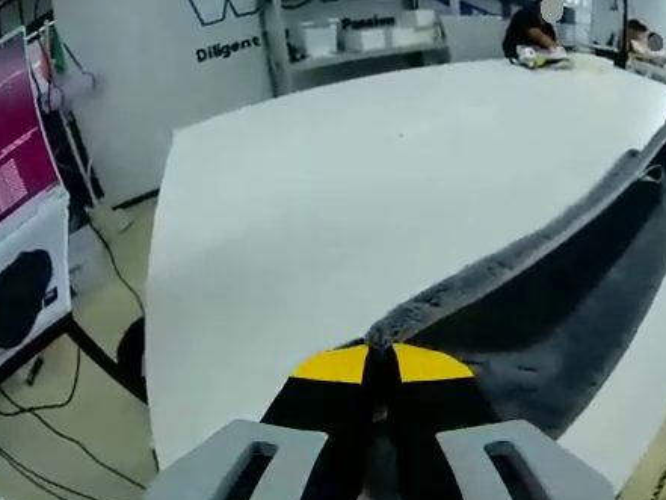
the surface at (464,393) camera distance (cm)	8.2
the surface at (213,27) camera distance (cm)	194.8
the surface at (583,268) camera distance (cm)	23.6
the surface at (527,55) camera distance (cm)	98.2
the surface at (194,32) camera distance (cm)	190.3
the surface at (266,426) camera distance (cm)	7.5
